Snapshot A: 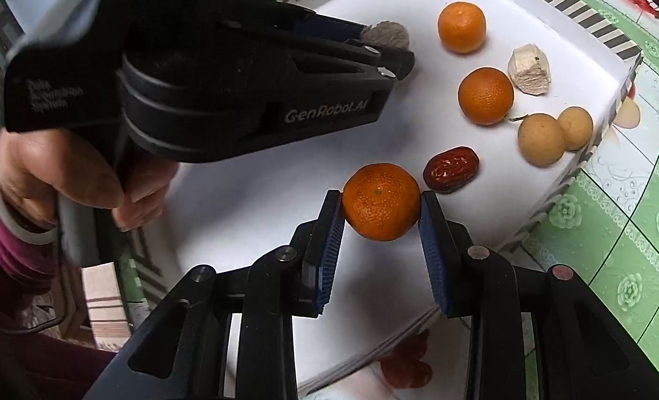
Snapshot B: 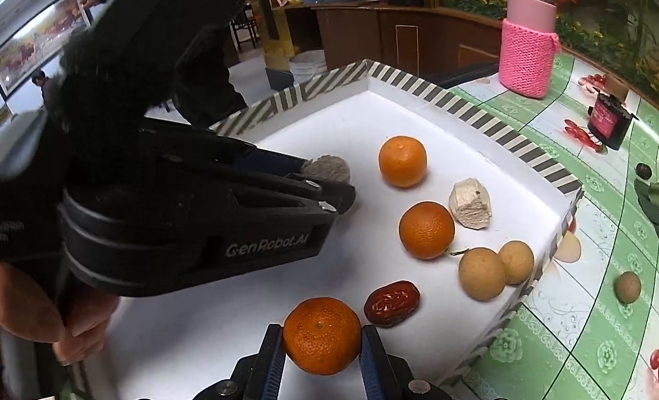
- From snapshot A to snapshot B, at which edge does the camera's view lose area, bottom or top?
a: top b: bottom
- b
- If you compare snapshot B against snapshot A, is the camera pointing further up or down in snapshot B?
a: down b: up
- b
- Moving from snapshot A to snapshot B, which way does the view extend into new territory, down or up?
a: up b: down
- a
